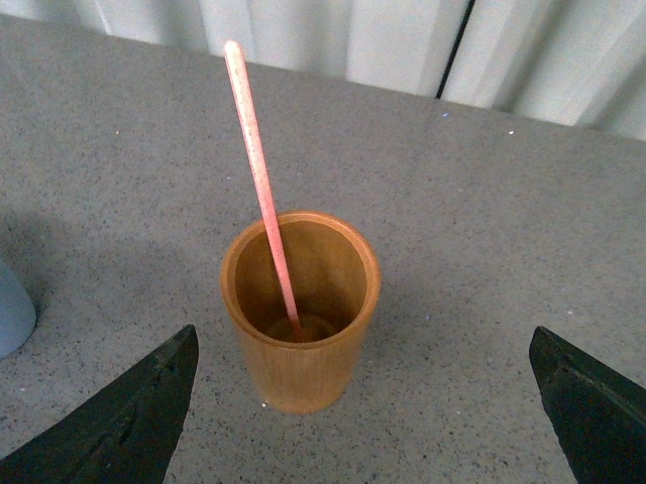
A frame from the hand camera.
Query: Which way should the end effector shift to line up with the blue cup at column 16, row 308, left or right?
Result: For the blue cup at column 16, row 308, it's left.
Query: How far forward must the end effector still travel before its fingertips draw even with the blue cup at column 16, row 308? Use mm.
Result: Something like 146 mm.
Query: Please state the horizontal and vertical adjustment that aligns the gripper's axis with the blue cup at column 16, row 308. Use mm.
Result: Go 226 mm left and 109 mm down.
